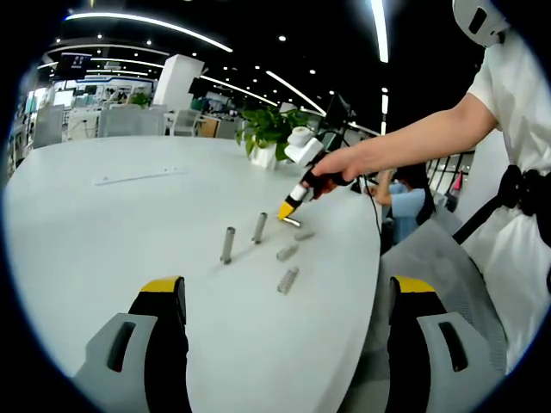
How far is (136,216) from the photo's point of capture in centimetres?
24.4

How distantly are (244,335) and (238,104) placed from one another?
699.6 centimetres

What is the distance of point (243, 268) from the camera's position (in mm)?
248

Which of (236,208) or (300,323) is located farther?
(236,208)

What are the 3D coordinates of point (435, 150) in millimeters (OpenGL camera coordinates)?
(263, 91, -228)

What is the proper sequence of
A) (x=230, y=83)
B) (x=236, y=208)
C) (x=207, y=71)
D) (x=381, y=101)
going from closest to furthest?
(x=236, y=208), (x=381, y=101), (x=207, y=71), (x=230, y=83)

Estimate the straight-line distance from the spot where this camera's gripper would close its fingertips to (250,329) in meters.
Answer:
0.103

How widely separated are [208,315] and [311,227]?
0.320 meters

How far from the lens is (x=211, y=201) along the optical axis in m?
0.389

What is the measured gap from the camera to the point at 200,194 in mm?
399

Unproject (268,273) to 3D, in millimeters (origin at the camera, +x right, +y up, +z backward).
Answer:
(-23, -105, -256)

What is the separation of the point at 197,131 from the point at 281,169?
294.1cm

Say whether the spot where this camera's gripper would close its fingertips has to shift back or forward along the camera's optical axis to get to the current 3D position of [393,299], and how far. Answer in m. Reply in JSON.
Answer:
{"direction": "back", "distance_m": 0.040}

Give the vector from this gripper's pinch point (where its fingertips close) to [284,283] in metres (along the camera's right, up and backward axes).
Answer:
(-0.003, -0.056, -0.124)

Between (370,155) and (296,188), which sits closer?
(370,155)

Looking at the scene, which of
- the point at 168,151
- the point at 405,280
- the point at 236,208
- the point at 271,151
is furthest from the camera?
the point at 271,151

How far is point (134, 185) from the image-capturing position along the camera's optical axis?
32.1 cm

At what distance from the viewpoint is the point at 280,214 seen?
392 millimetres

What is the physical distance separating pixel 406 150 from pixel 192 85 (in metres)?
3.992

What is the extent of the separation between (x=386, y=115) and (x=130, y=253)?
6.018 meters

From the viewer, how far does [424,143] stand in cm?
23.4

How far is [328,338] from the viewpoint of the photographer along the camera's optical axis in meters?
0.174

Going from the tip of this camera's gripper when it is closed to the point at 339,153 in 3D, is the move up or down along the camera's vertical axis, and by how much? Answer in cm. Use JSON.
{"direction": "up", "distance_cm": 14.8}

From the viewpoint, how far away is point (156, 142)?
2.252 ft

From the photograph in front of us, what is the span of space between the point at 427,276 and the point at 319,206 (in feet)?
1.335

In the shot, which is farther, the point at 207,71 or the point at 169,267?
the point at 207,71

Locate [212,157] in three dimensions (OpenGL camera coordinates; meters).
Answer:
(-0.299, 0.185, -0.707)
